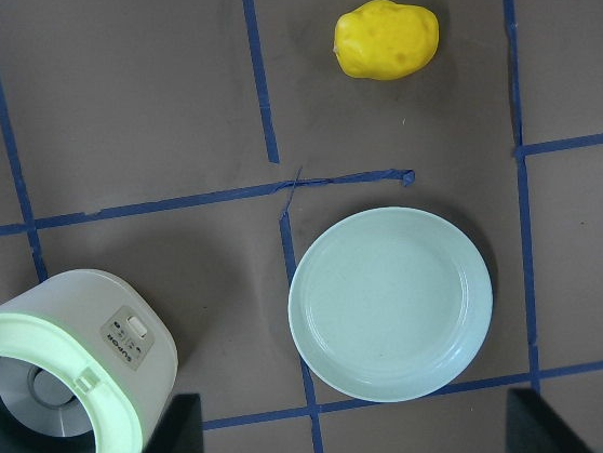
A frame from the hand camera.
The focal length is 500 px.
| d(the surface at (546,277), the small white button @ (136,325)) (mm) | 397 |
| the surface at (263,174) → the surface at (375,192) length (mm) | 111 |
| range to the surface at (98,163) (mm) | 480 |
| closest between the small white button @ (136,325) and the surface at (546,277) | small white button @ (136,325) |
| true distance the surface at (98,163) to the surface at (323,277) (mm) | 240 |
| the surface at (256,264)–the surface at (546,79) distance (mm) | 330 |
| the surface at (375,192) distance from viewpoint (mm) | 485 |
